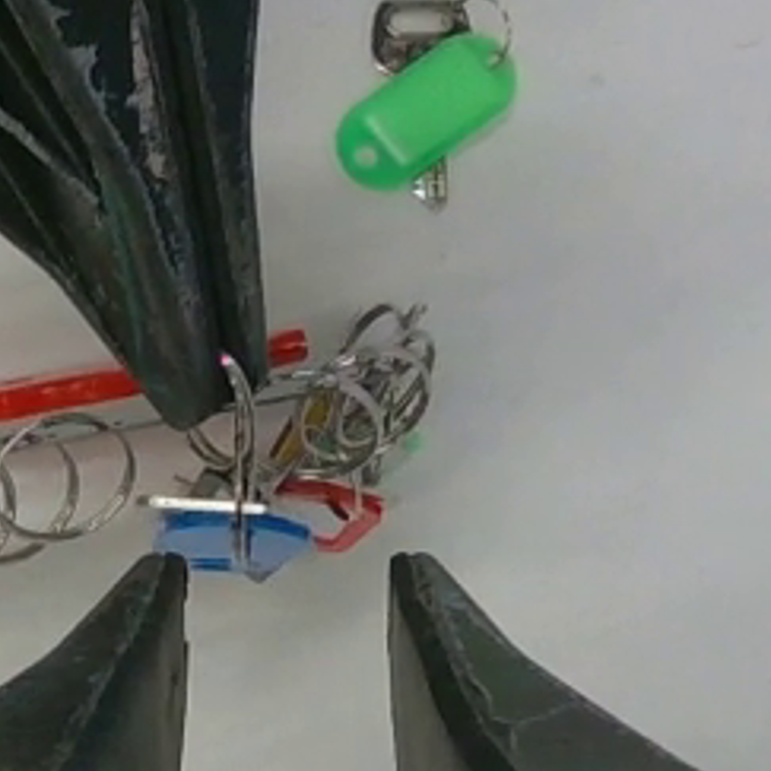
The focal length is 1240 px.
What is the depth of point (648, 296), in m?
0.295
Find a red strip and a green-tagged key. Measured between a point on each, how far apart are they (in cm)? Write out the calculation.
Red strip: at (4, 401), depth ≈ 26.4 cm
Green-tagged key: at (455, 90), depth ≈ 28.7 cm
Offset in the image plane ≈ 12.3 cm
Depth offset = 28.7 - 26.4 = 2.3 cm
Straight-line distance = sqrt(offset in the image plane^2 + depth offset^2) = sqrt(12.3^2 + 2.3^2) = 12.5 cm
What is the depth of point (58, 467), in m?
0.263
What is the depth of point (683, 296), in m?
0.297
